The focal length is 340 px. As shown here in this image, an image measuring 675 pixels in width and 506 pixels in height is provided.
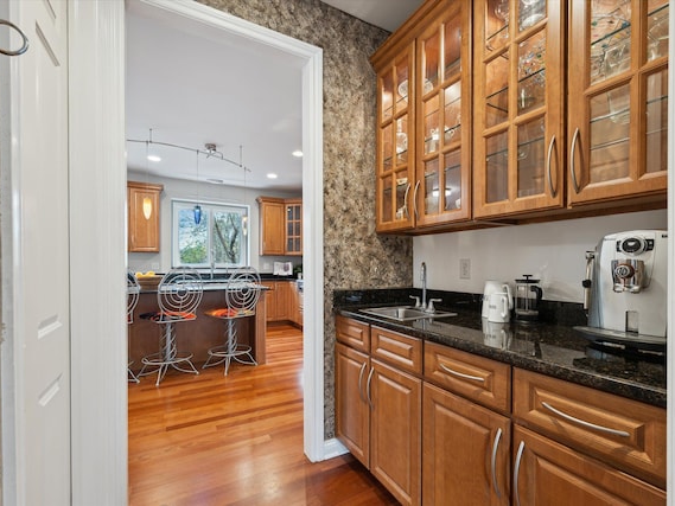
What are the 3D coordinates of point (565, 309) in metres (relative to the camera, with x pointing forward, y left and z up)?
(1.49, -1.04, -0.26)

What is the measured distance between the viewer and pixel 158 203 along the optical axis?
5.76 meters

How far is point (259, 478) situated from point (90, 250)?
57.6 inches

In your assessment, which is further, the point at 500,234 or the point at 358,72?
the point at 358,72

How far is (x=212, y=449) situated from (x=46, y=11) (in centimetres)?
230

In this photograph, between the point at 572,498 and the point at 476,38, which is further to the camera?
the point at 476,38

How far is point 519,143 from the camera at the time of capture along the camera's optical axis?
1.36 meters

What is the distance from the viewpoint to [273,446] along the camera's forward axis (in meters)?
2.20

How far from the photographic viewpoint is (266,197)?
6.73 m

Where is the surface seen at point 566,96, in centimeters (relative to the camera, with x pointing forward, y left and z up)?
(119, -83, 57)

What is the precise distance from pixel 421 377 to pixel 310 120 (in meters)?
1.56

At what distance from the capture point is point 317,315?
2033mm

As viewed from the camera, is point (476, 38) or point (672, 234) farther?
point (476, 38)

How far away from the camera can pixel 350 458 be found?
2.07 metres

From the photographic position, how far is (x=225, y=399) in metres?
2.97

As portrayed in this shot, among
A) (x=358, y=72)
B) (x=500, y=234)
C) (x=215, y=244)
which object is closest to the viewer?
(x=500, y=234)

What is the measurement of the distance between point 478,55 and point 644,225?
0.99 metres

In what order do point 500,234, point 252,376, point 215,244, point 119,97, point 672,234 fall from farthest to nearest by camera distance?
point 215,244 > point 252,376 > point 500,234 > point 119,97 > point 672,234

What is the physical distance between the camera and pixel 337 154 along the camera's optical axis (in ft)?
6.95

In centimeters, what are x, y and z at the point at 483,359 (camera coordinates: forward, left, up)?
(113, -50, -36)

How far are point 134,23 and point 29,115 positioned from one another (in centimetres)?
164

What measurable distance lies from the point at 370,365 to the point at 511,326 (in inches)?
28.0

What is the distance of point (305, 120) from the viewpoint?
6.86ft
